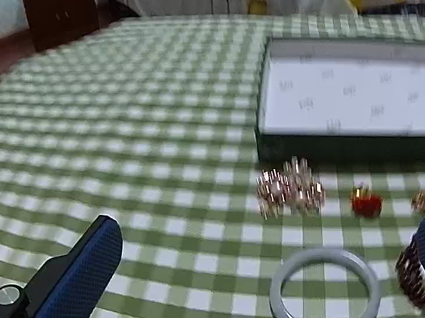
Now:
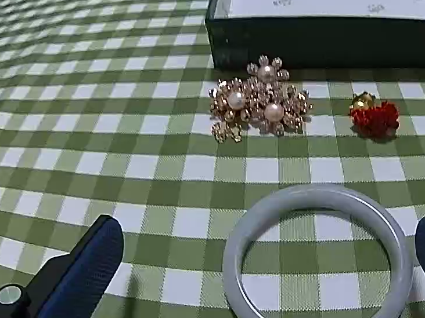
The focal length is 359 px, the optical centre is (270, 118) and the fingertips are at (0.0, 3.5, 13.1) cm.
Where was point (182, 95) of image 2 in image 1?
[236, 181]
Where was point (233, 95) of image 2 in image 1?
[273, 184]
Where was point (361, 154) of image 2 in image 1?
[355, 227]
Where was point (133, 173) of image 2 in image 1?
[207, 234]
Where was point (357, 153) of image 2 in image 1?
[353, 226]
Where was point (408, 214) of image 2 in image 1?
[382, 266]
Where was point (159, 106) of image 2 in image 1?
[221, 188]
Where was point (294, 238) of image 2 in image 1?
[312, 278]
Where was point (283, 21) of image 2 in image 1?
[309, 137]
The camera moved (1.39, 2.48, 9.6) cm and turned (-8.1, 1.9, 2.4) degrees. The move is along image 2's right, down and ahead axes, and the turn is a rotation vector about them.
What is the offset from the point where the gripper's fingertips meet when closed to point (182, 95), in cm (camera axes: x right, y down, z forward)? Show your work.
Match in image 1: (236, 181)
Lens distortion: small
Without the rotation = (236, 181) rotated by (8.1, -1.9, -2.4) degrees = (226, 131)
Parallax in x = 226 − 182 = 44 px
Pixels from centre = 226 − 270 = -44 px
Depth = (focal length × move right − pixels from centre × move ahead) ÷ parallax = (359 × 1.39 − (-44) × 9.6) ÷ 44 = (499.01 − (-422.4)) ÷ 44 = 921.41 ÷ 44 = 20.9 cm
Right of the camera ≈ -5.3 cm
Down from the camera ≈ -1.4 cm
Offset = (right, down, depth) − fingertips = (-5.3, -1.4, 20.9) − (0.0, 3.5, 13.1) = (-5.3, -4.9, 7.8) cm
Between the fingers? no
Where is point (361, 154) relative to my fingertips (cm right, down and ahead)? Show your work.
Match in image 1: (355, 227)
Lens distortion: too large to triangulate
Depth by eye ≈ 16.7 cm
Right of the camera = (x − centre x) × depth ÷ focal length = (361 − 270) × 16.7 ÷ 359 = 4.2 cm
Down from the camera = (y − centre y) × depth ÷ focal length = (154 − 118) × 16.7 ÷ 359 = 1.7 cm
Offset = (right, down, depth) − fingertips = (4.2, 1.7, 16.7) − (0.0, 3.5, 13.1) = (4.2, -1.8, 3.6) cm
Between the fingers? no
